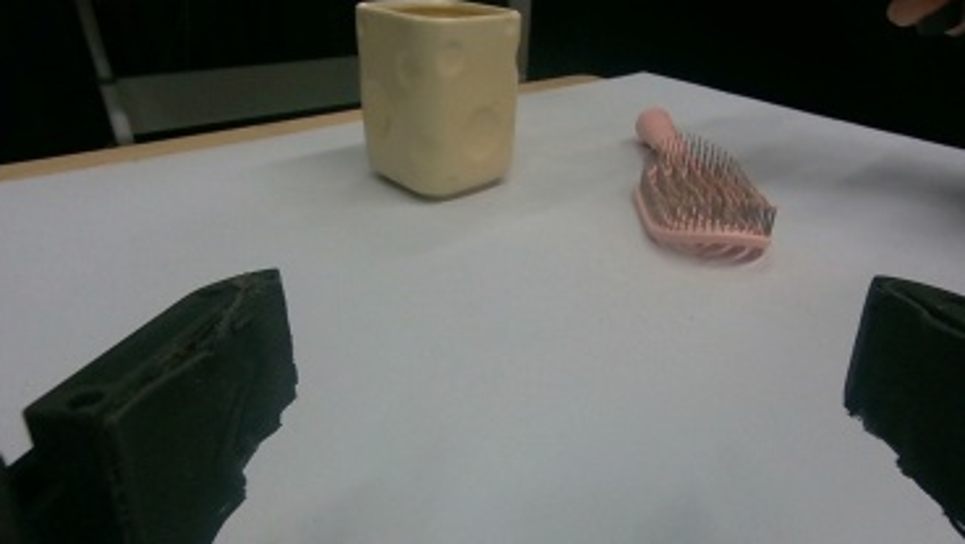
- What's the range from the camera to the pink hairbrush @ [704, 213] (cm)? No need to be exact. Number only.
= 34
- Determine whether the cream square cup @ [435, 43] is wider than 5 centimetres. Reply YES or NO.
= YES.
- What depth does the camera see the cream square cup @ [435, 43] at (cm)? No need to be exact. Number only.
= 31
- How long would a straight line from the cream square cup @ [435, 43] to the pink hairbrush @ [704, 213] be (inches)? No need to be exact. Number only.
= 7
